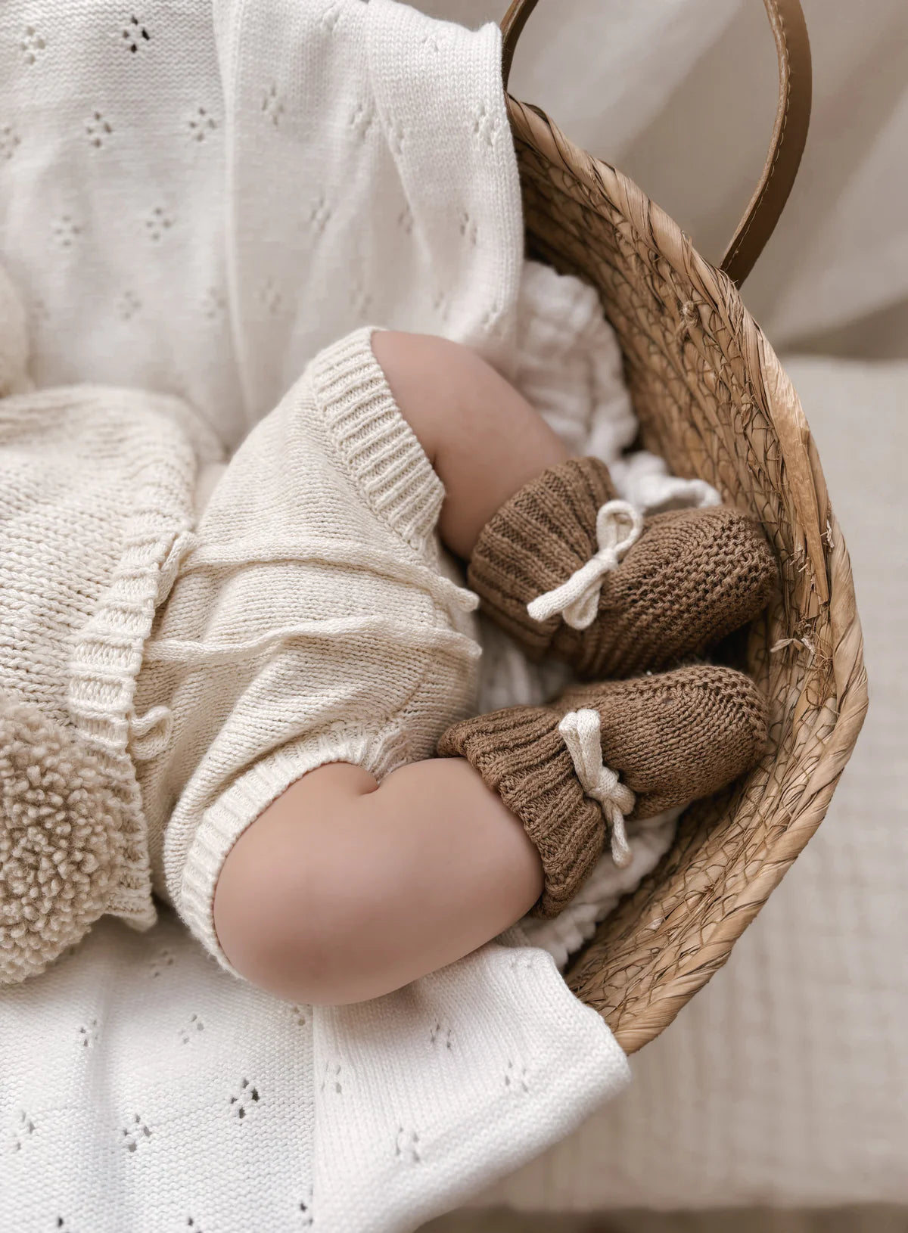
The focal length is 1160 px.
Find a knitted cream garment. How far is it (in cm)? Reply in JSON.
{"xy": [303, 624], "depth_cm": 37.3}
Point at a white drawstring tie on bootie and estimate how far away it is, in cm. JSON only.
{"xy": [598, 777], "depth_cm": 37.2}
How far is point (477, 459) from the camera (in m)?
0.405
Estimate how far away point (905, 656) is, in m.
0.495
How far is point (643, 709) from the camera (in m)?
0.372
